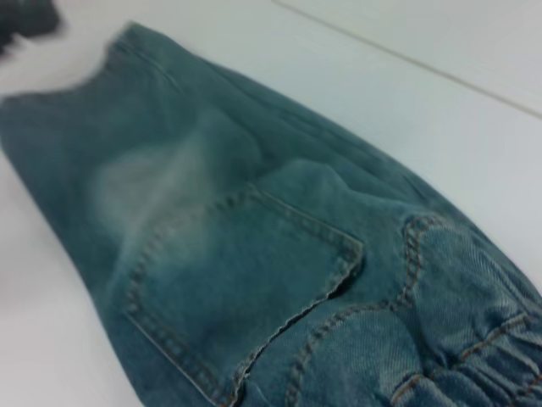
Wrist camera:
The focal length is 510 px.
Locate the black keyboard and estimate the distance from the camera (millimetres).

can't see any black keyboard

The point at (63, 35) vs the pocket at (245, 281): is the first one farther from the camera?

yes

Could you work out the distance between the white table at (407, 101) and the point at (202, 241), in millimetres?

197 mm

